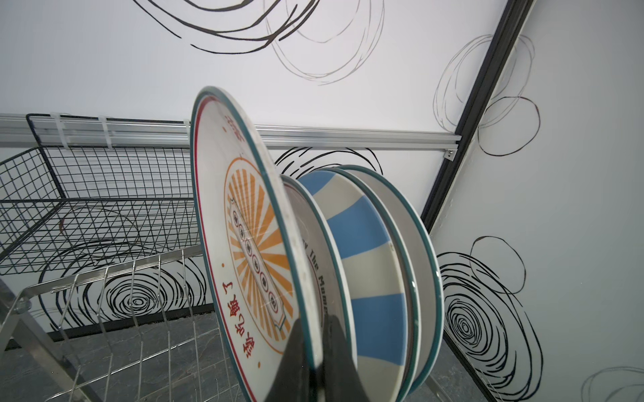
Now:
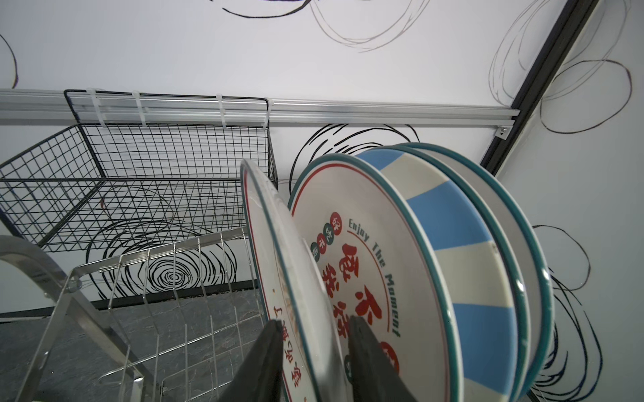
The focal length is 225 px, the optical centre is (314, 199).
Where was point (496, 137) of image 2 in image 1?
[445, 158]
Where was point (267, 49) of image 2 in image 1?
[233, 80]
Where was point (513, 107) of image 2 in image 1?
[456, 133]
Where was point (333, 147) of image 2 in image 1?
[300, 168]
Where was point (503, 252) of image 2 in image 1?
[400, 250]
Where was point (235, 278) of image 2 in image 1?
[205, 301]
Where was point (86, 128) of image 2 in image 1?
[47, 150]
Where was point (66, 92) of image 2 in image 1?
[29, 116]
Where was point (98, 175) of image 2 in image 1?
[57, 196]
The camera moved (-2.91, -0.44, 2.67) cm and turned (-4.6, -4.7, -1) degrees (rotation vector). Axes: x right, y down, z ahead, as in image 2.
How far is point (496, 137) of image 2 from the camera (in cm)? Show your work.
In image 1: (445, 158)
Lens distortion: small
Without the rotation = (445, 158) rotated by (4.6, 4.7, 1) degrees = (475, 139)
Shift in x = 475 - 496 = -21 px
Pixels from centre = 475 - 314 = 161 px
Depth = (focal length * move right - pixels from centre * move ahead) / shift = (225 * (-2.91) - 161 * 2.67) / (-21) = (-654.75 - 429.87) / (-21) = -1084.62 / (-21) = 51.6 cm
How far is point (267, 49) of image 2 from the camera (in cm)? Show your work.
In image 1: (233, 80)
Lens distortion: small, but non-square pixels can throw off triangulation
Estimated depth ≈ 33.9 cm
